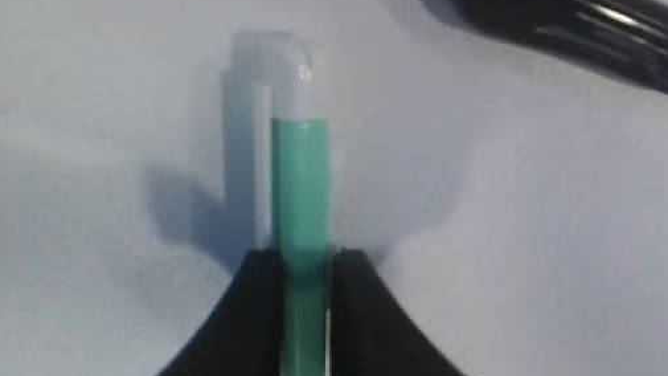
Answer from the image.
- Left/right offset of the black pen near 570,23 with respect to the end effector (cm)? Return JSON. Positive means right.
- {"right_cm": 4.5}
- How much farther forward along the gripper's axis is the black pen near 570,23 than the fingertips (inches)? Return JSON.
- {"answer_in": 0.4}
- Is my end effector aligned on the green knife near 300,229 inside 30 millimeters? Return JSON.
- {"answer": true}
